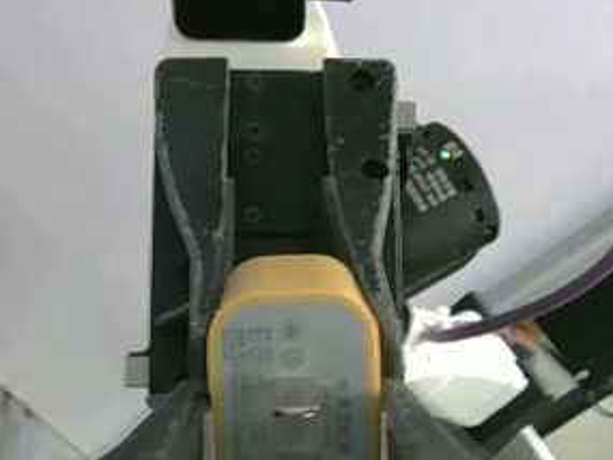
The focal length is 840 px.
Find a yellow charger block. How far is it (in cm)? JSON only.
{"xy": [291, 336], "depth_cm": 13.4}
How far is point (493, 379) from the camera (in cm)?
52.2
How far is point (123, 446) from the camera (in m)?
0.109
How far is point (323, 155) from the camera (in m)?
0.246
